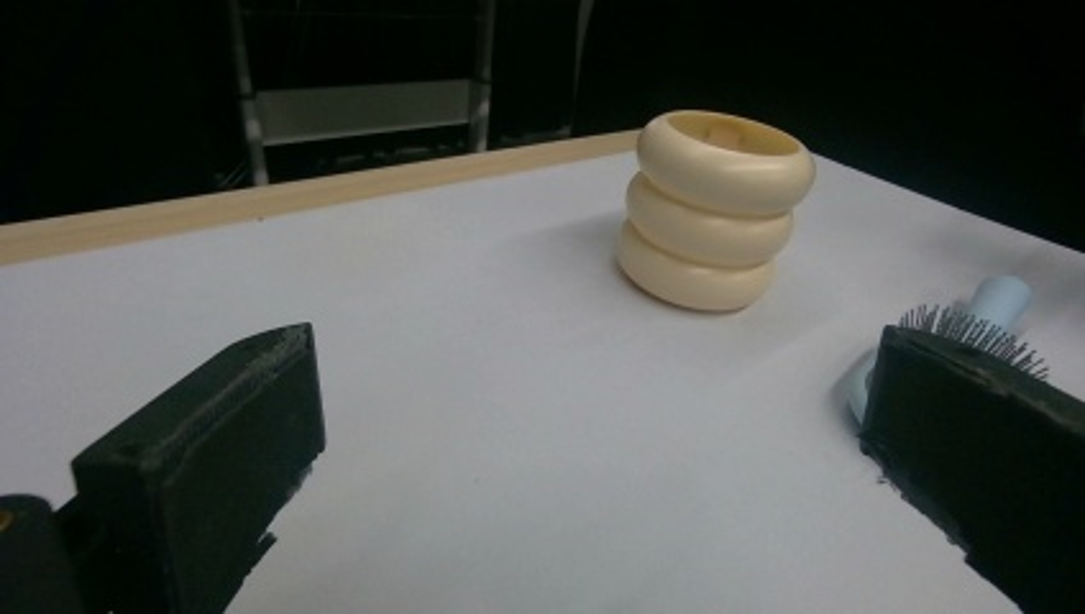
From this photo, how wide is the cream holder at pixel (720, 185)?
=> Around 3.9 in
